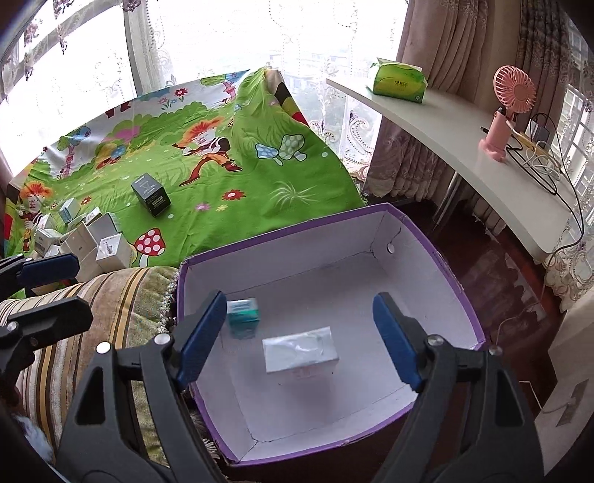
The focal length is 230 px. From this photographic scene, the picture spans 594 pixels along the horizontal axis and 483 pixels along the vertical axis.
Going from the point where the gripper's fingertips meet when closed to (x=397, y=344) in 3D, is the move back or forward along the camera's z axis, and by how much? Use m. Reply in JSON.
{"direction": "back", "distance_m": 0.051}

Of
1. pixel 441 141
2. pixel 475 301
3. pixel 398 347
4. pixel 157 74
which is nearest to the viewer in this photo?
pixel 398 347

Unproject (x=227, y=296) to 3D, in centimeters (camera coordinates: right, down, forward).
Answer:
(-11.4, 10.1, 33.7)

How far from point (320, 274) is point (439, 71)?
865 millimetres

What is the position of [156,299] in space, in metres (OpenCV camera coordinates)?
(-0.146, 0.068, 0.194)

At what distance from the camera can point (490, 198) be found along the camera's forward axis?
22.4cm

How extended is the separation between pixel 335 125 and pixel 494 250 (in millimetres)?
1282

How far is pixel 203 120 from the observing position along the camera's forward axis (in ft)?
1.696

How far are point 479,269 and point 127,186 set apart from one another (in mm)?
1571

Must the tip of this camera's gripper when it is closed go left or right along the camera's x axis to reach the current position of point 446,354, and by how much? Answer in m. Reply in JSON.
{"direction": "right", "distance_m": 0.050}

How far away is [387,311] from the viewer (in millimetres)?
94

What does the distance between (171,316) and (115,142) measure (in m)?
0.622

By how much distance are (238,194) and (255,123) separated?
193mm

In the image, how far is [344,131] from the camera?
0.882m

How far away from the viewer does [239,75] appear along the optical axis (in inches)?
22.99

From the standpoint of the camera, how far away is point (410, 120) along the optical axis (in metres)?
0.349

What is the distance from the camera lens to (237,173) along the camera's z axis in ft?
1.259

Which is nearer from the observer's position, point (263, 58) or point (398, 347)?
point (398, 347)

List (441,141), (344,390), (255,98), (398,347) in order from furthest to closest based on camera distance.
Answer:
1. (255,98)
2. (441,141)
3. (344,390)
4. (398,347)

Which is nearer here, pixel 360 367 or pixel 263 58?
pixel 360 367

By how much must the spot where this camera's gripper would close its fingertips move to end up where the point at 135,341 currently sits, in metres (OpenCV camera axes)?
(-0.140, 0.056, 0.011)

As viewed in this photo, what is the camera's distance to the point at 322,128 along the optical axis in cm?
79.9

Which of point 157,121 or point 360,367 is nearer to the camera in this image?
point 360,367

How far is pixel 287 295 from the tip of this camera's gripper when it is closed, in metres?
0.222

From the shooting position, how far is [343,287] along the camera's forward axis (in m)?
0.353

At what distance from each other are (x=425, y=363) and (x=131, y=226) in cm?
40.5

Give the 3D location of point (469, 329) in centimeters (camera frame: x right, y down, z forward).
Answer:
(20.6, 11.9, 20.3)
